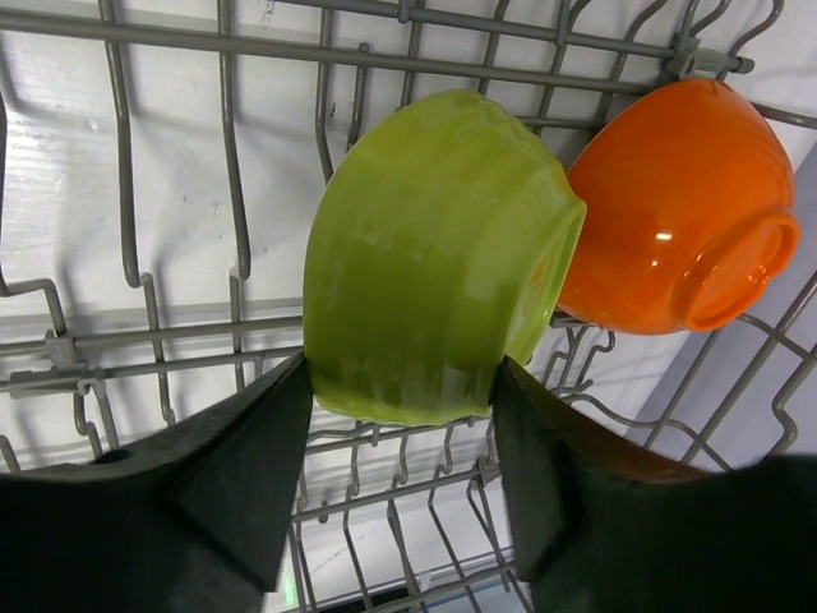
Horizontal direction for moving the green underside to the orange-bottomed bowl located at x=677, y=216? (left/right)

right

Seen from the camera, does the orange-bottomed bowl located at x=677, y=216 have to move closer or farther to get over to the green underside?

closer

